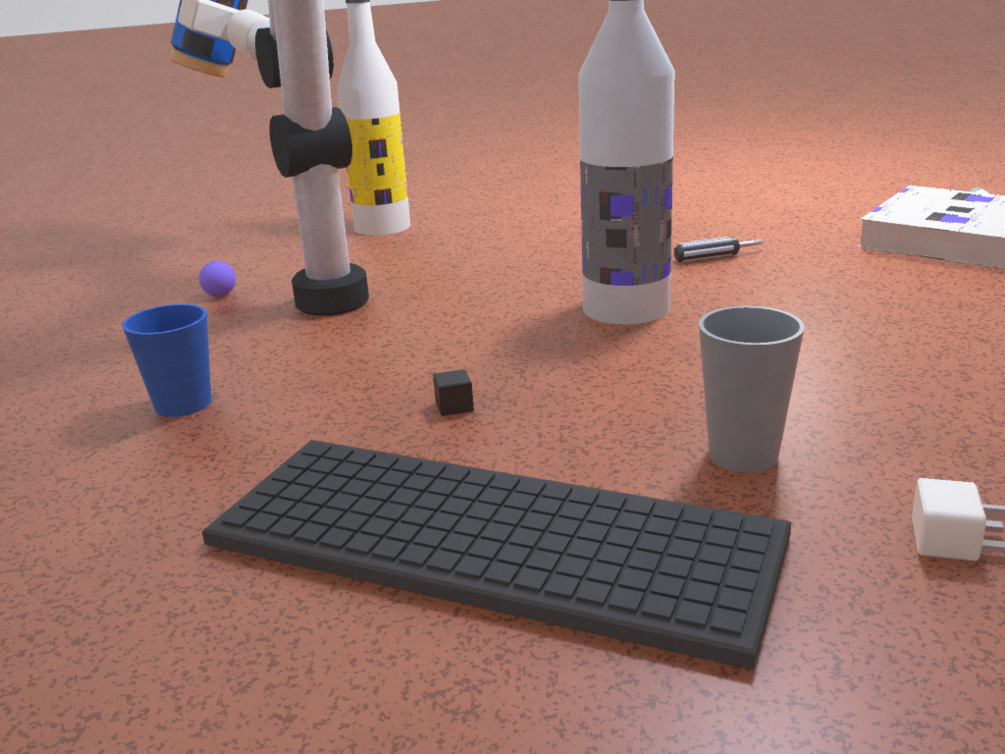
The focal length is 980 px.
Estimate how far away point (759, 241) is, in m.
1.13
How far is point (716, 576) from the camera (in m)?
0.56
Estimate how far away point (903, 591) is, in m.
0.57
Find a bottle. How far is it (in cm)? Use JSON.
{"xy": [372, 131], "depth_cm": 122.8}
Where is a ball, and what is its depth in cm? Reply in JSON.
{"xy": [217, 278], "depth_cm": 107.4}
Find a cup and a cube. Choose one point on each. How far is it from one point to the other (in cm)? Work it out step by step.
Cup: at (172, 356), depth ~ 79.8 cm
Cube: at (453, 392), depth ~ 79.4 cm
Difference in the image plane ~ 23.2 cm
Depth difference = 79.8 - 79.4 = 0.4 cm
Distance = sqrt(difference in the image plane**2 + depth difference**2) = sqrt(23.2**2 + 0.4**2) = 23.2 cm
